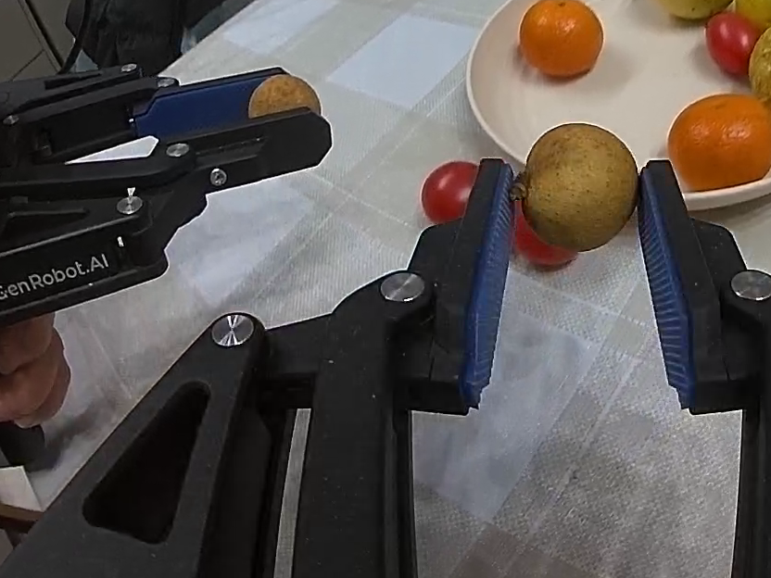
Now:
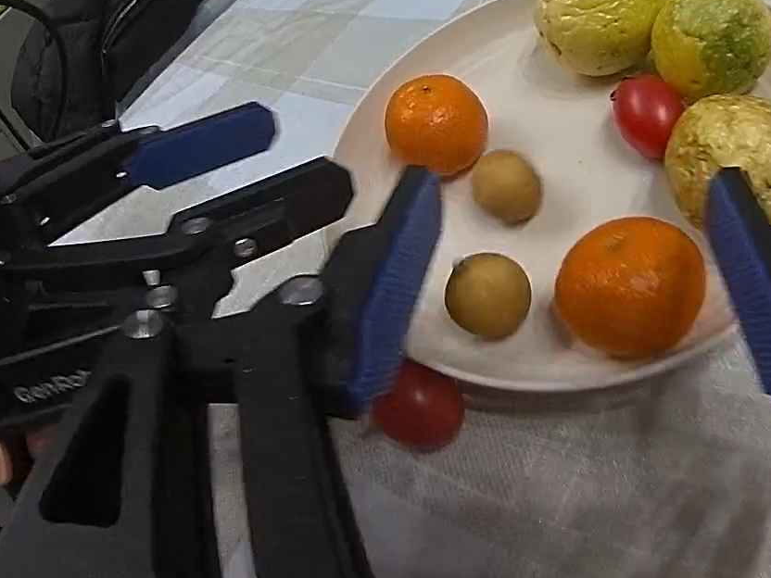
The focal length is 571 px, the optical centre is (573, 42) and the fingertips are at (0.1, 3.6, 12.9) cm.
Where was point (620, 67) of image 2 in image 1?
[708, 11]
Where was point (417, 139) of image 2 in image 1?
[551, 38]
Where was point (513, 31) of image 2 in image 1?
out of view
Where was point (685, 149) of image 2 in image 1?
[768, 50]
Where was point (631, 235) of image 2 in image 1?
[729, 101]
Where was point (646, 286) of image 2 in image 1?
[742, 130]
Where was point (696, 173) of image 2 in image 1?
out of view
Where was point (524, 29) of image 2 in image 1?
out of view
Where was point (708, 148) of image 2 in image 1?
out of view
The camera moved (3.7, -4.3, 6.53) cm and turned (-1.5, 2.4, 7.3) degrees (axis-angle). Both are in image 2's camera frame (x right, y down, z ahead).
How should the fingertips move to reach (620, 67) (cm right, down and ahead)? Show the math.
Same point in image 1: (708, 11)
Lens distortion: small
With the camera's turn undone = (708, 11) rotated by (1.5, -2.4, -7.3) degrees = (677, -19)
Parallax in y = -19 − 67 = -86 px
Pixels from centre = -19 − 42 = -61 px
Depth = (focal length × move down − pixels from centre × move ahead) ÷ parallax = (571 × (-4.3) − (-61) × 6.53) ÷ (-86) = (-2455.3 − (-398.33)) ÷ (-86) = -2056.97 ÷ (-86) = 23.9 cm
Right of the camera = (x − centre x) × depth ÷ focal length = (620 − 573) × 23.9 ÷ 571 = 2.0 cm
Down from the camera = (y − centre y) × depth ÷ focal length = (67 − 42) × 23.9 ÷ 571 = 1.0 cm
Offset = (right, down, depth) − fingertips = (2.0, 1.0, 23.9) − (0.1, 3.6, 12.9) = (1.9, -2.6, 11.0) cm
Between the fingers? no
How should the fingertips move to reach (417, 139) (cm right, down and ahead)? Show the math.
Same point in image 1: (551, 38)
Lens distortion: small
With the camera's turn undone = (551, 38) rotated by (1.5, -2.4, -7.3) degrees = (526, 27)
Parallax in y = 27 − 139 = -112 px
Pixels from centre = 27 − 42 = -15 px
Depth = (focal length × move down − pixels from centre × move ahead) ÷ parallax = (571 × (-4.3) − (-15) × 6.53) ÷ (-112) = (-2455.3 − (-97.95)) ÷ (-112) = -2357.35 ÷ (-112) = 21.0 cm
Right of the camera ≈ -6.0 cm
Down from the camera ≈ 3.7 cm
Offset = (right, down, depth) − fingertips = (-6.0, 3.7, 21.0) − (0.1, 3.6, 12.9) = (-6.1, 0.1, 8.1) cm
Between the fingers? no
